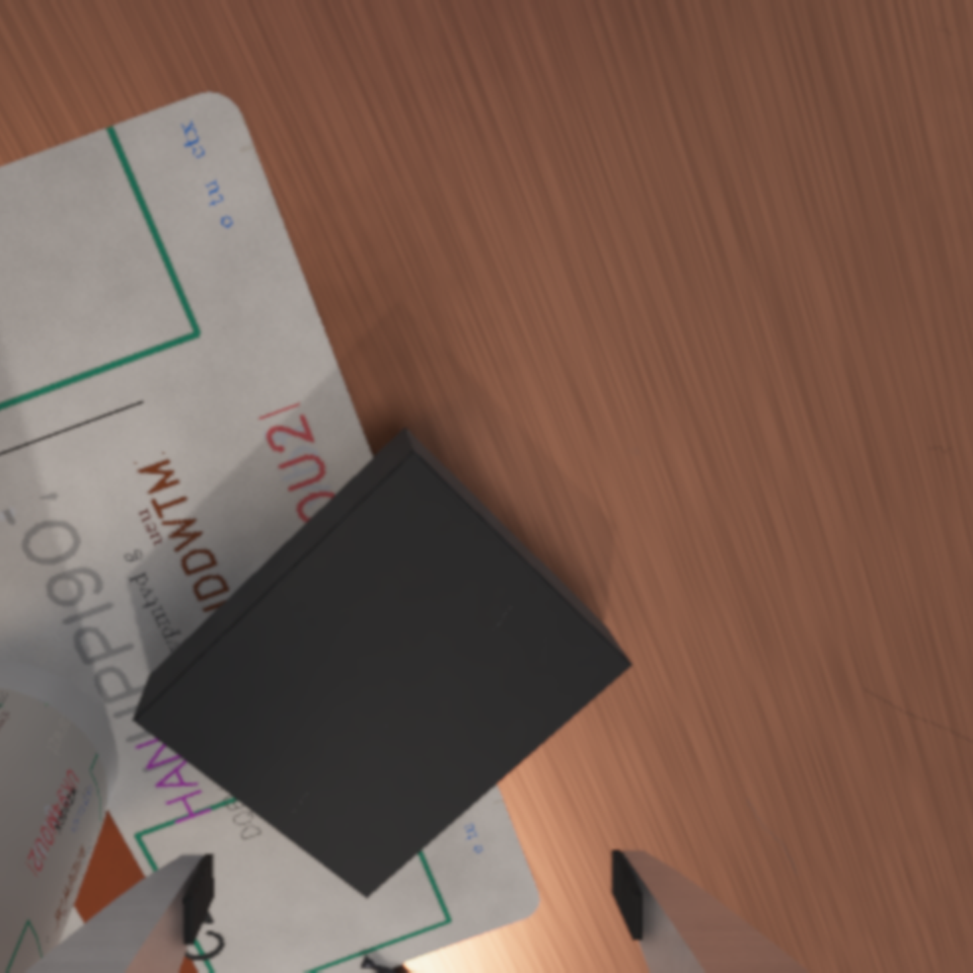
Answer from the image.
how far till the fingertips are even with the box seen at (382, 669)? 4.0 in
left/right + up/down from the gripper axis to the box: 0.3 in left, 0.3 in up
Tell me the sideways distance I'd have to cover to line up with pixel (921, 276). 5.8 in right
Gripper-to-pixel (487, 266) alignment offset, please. 0.8 in right, 4.6 in up
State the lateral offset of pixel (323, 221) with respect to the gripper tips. 0.9 in left
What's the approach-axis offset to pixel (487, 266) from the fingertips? 4.1 in
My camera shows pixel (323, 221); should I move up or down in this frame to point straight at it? Up
